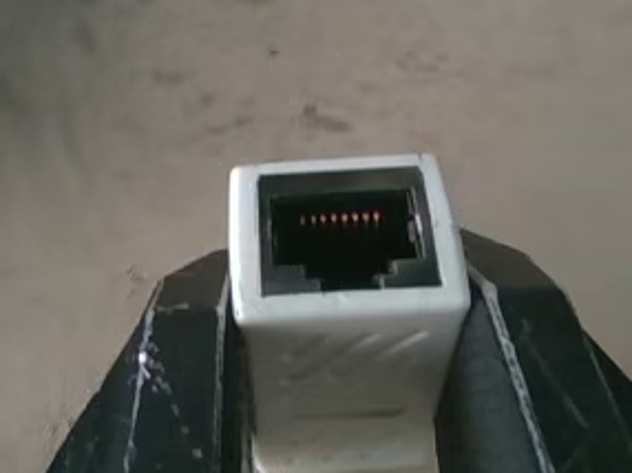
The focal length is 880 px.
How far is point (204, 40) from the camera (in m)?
0.148
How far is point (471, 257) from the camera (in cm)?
8.7
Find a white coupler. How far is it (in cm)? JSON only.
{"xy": [345, 295], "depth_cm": 8.1}
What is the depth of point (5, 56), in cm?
14.5
